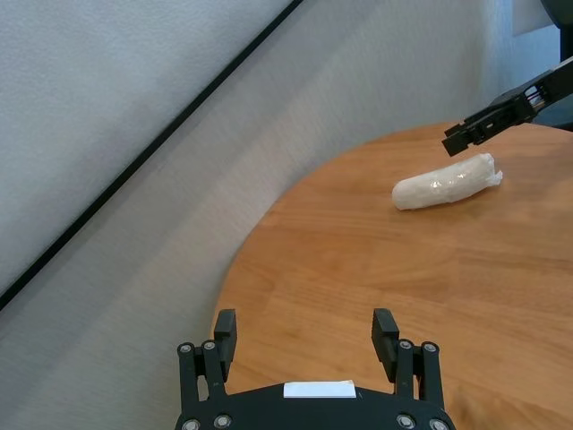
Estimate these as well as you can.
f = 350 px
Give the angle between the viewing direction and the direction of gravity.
50°
